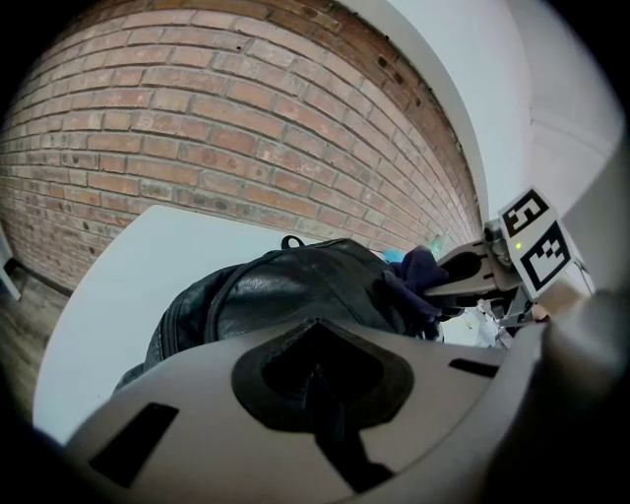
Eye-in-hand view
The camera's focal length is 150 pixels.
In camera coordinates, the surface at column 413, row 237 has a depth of 761 mm.
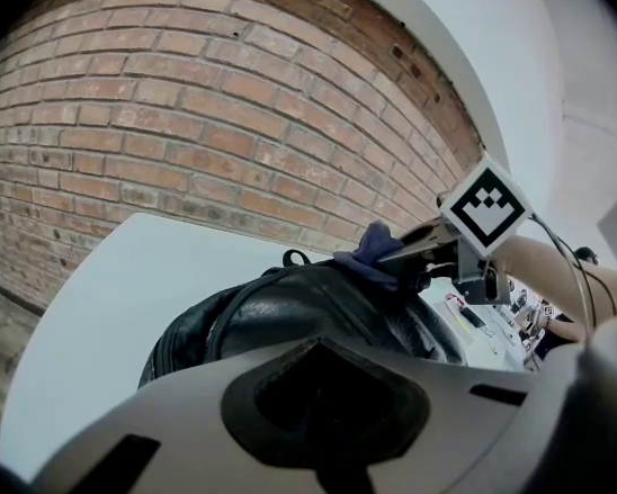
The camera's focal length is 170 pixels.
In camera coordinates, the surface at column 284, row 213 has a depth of 445 mm.
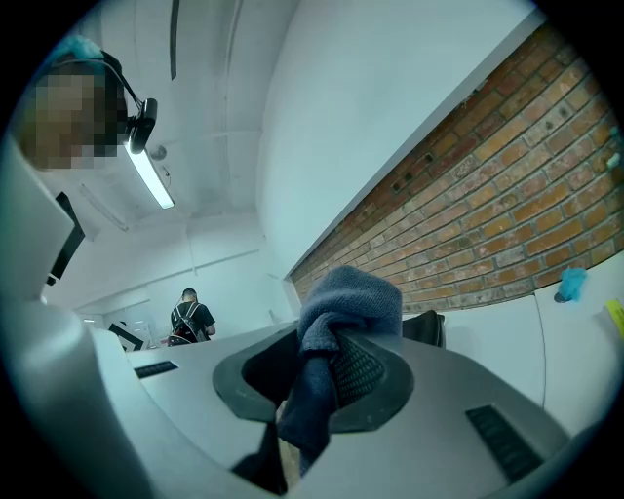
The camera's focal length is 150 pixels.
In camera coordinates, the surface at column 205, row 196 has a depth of 2160 mm.
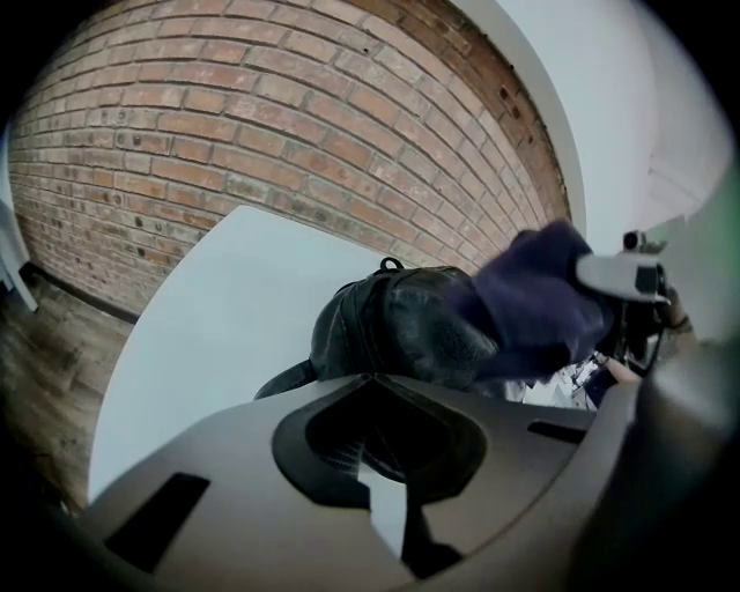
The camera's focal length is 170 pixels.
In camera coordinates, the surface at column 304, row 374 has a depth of 138 mm.
